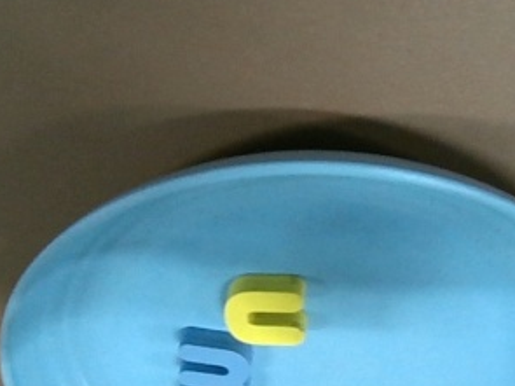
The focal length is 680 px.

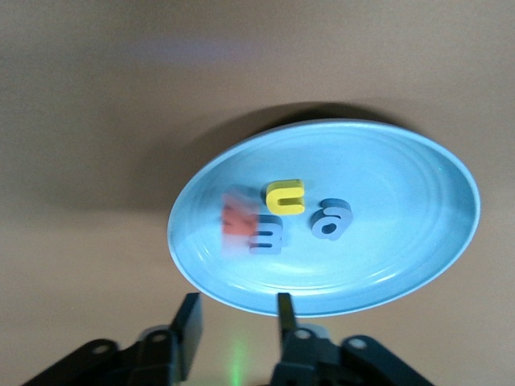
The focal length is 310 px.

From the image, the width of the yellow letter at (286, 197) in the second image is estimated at 2.5 cm.
